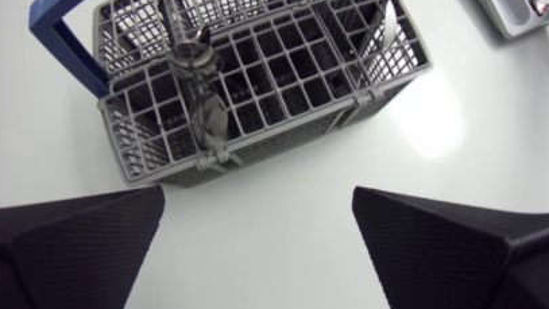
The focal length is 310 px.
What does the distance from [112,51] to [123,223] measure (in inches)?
6.27

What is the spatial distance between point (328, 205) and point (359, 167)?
0.156 ft

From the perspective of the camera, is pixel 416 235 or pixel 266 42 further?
pixel 266 42

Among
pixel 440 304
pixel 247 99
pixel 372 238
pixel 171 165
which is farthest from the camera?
pixel 247 99

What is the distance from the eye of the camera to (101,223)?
0.067 meters

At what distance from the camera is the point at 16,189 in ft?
0.948

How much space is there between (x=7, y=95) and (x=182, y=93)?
0.351 meters

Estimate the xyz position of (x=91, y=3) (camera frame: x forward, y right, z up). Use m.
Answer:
(0.324, -0.250, 0.200)

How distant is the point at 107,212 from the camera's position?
70 mm

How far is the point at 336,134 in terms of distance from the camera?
296 mm

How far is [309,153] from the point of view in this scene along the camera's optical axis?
294mm

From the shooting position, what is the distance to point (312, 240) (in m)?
0.282

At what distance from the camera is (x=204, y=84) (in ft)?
0.531

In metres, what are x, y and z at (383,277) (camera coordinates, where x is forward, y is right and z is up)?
(0.086, 0.034, -0.039)

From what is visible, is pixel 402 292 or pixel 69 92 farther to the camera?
pixel 69 92

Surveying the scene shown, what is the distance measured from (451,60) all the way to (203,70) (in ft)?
0.980

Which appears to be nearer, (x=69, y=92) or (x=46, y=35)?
(x=46, y=35)

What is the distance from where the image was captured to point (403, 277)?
0.075m

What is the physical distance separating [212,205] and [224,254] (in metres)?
0.049

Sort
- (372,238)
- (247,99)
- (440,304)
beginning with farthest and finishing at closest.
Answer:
(247,99) → (372,238) → (440,304)

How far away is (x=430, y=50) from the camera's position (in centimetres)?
30.9

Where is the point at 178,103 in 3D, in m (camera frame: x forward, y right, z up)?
(0.181, -0.059, 0.031)

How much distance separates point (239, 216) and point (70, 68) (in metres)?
0.199
